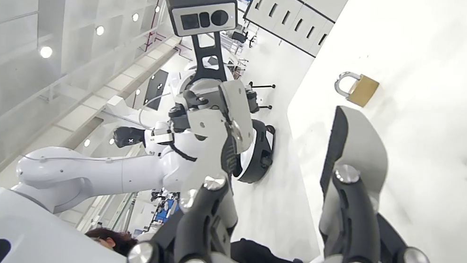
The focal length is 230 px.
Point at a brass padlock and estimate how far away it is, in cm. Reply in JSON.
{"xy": [361, 89], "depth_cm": 32.9}
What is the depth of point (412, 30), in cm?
29.8
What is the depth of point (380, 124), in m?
0.29
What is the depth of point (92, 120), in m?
4.32
